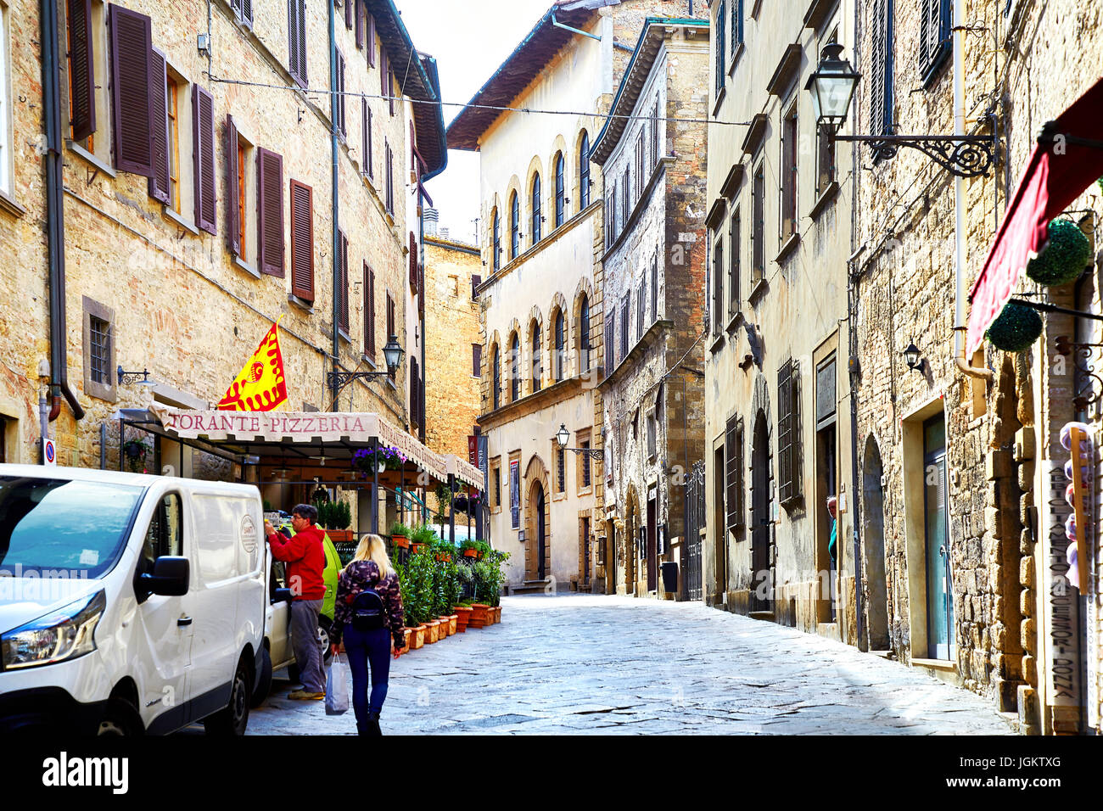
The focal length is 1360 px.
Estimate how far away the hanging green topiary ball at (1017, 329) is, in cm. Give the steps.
Edge pixels: (1030, 307), (1000, 349)
Real size ≈ 29.2 cm
Size in pixels = √((1030 - 1000)² + (349 - 307)²) = 52 px
Depth = focal length · real size / size in pixels = 1360 · 29.2 / 52 = 763.7 cm
